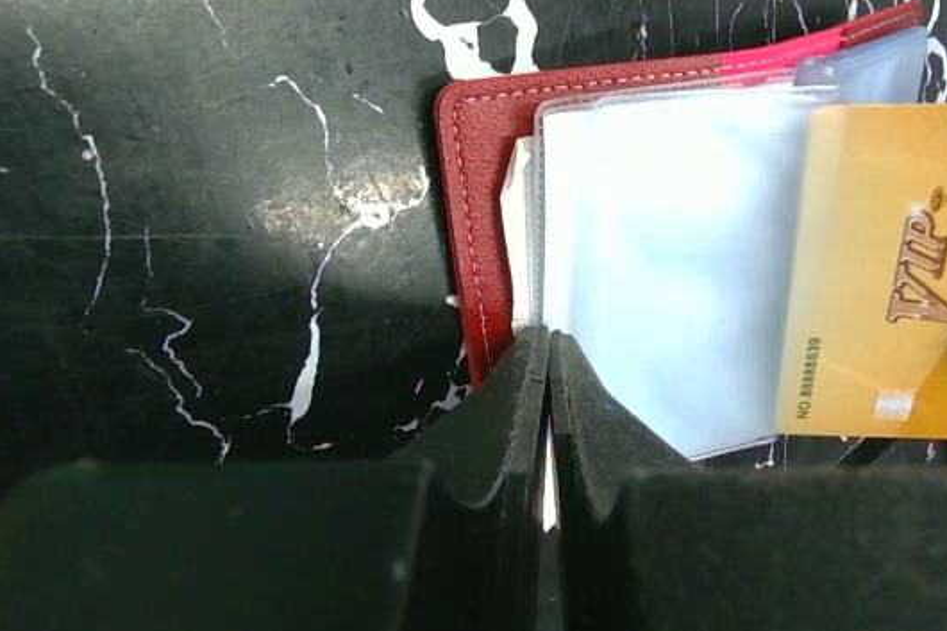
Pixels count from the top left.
Hey, is the gold vip card near x=928, y=276 within 0.034 m of your fingertips right now?
No
Gripper needs to go left or right to reach the card holder near x=463, y=188?
Left
